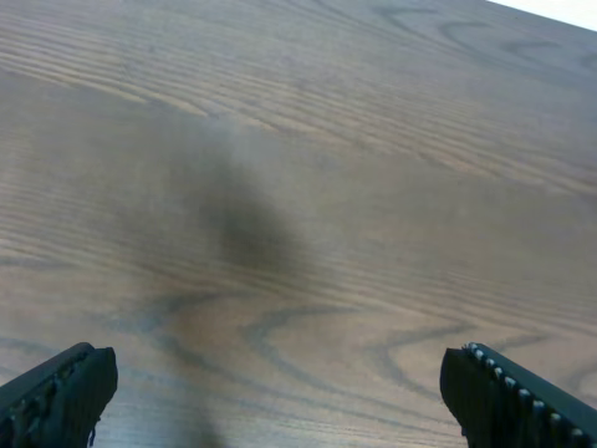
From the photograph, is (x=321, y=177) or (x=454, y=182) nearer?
(x=321, y=177)

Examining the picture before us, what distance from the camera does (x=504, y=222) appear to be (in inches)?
17.85

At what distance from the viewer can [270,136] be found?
0.426 m

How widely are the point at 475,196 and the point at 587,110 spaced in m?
0.277

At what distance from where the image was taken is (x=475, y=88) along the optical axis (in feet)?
1.779

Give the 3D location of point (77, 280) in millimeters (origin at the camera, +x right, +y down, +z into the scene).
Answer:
(-178, 46, 317)

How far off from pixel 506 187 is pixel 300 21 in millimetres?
325

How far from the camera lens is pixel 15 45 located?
0.397 m

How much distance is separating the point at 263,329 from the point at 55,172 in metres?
0.231

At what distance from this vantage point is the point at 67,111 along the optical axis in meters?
0.380

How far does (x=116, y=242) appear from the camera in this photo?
1.106 feet

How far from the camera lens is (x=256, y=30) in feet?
1.610

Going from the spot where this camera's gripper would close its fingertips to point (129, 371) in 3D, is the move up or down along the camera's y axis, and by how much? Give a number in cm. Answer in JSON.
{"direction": "down", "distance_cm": 7.7}

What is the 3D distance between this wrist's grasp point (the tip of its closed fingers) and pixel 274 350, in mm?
248

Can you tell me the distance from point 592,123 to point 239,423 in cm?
60.0

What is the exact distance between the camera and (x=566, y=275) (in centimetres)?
44.3

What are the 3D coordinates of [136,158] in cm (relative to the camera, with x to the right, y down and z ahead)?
(-15.4, -6.2, 37.5)

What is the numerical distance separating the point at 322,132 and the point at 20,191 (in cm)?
29.6

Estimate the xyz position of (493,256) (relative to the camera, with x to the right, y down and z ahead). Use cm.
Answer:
(20.3, 3.4, 42.9)

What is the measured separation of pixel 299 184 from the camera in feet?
1.338

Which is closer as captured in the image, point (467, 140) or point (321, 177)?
point (321, 177)

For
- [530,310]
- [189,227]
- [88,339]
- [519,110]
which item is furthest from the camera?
[519,110]

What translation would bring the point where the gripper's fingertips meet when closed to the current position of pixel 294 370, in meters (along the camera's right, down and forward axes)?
(0.001, 0.085, 0.235)

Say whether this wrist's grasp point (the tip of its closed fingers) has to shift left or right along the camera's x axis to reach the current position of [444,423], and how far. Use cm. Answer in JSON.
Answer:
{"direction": "right", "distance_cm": 12.7}

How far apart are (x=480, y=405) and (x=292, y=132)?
1.227 ft

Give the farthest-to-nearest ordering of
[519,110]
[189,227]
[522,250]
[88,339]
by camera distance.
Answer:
[519,110] → [522,250] → [189,227] → [88,339]

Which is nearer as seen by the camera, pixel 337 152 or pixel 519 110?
pixel 337 152
